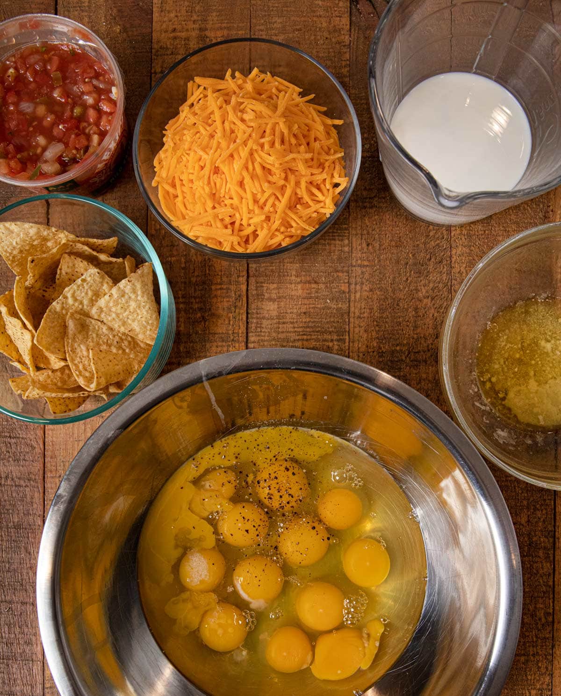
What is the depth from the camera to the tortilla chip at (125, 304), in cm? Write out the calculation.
Opposite edges: (147, 262), (147, 344)
Real size across the line of sight ~ 6.2 cm
Apparent size = 344 - 262 = 82 px
Focal length ~ 740 px
Depth = focal length * real size / apparent size = 740 * 6.2 / 82 = 56.0 cm
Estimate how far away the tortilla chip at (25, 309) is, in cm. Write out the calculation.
Opposite edges: (20, 276), (33, 334)
Real size across the line of sight ~ 4.4 cm
Apparent size = sqrt((33 - 20)**2 + (334 - 276)**2) = 59 px
Depth = focal length * real size / apparent size = 740 * 4.4 / 59 = 55.2 cm
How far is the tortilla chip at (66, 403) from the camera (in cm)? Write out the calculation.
Opposite edges: (46, 400), (87, 398)
Real size across the line of sight ~ 3.2 cm
Apparent size = sqrt((87 - 46)**2 + (400 - 398)**2) = 41 px
Depth = focal length * real size / apparent size = 740 * 3.2 / 41 = 57.8 cm
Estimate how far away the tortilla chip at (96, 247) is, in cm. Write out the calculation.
Opposite edges: (74, 243), (118, 242)
Real size across the line of sight ~ 3.4 cm
Apparent size = sqrt((118 - 74)**2 + (243 - 242)**2) = 44 px
Depth = focal length * real size / apparent size = 740 * 3.4 / 44 = 57.2 cm
